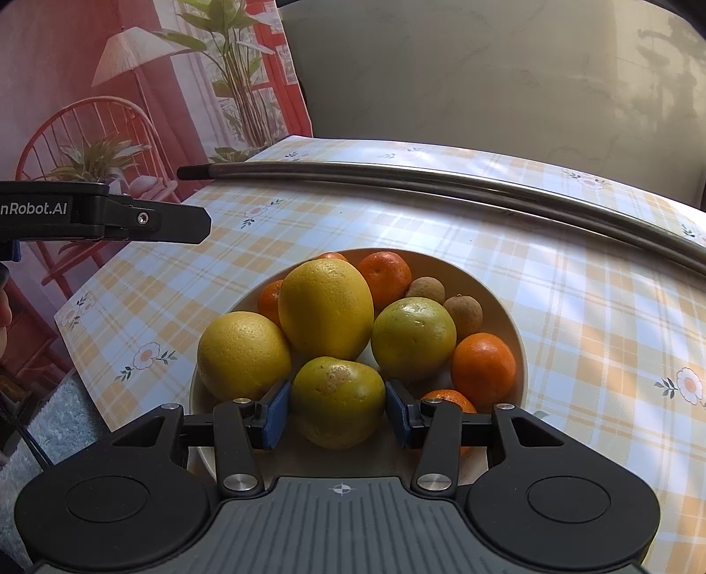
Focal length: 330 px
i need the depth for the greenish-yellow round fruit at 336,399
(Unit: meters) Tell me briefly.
0.122 metres or so.
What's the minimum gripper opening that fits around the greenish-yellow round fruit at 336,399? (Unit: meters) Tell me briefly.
Around 0.038 metres, I'd say.
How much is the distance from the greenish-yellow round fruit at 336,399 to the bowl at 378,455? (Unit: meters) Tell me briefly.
~0.062 metres
